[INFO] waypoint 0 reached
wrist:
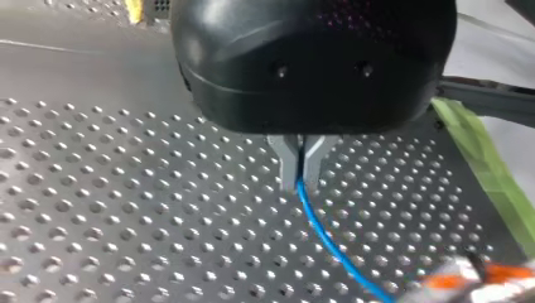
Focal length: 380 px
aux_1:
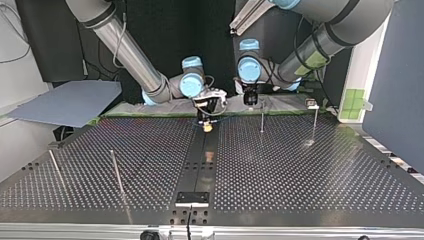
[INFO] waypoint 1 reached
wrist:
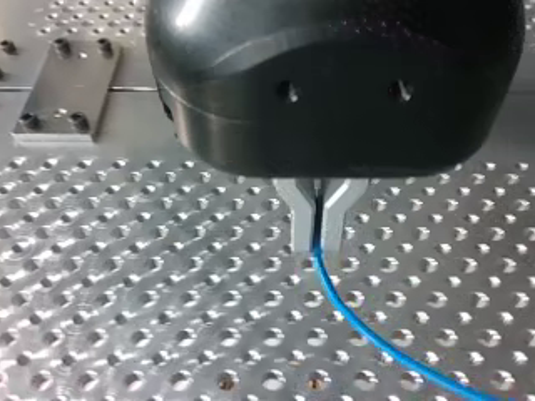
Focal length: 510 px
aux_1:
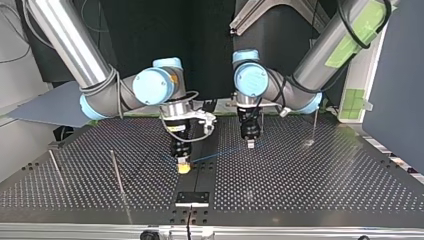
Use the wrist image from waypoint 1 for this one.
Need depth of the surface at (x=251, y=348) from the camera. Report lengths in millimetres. ~231 mm.
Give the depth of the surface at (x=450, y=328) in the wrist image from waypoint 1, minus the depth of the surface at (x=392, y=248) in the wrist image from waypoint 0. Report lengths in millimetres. -62 mm.
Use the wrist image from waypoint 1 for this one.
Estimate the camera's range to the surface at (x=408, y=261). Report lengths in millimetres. ~260 mm.
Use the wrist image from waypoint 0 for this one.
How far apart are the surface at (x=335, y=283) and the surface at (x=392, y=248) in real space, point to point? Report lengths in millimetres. ~62 mm.
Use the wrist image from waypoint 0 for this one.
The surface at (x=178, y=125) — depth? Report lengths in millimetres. ~319 mm.
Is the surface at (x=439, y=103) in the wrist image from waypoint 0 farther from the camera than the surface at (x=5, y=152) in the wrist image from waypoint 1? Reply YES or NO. YES.
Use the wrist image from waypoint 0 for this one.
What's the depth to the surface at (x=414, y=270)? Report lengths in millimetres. ~291 mm.
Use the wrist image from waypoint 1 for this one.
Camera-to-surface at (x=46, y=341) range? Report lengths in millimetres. ~234 mm.
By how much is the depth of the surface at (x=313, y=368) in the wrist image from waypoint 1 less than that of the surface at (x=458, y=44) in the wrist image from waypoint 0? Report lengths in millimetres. 354 mm.
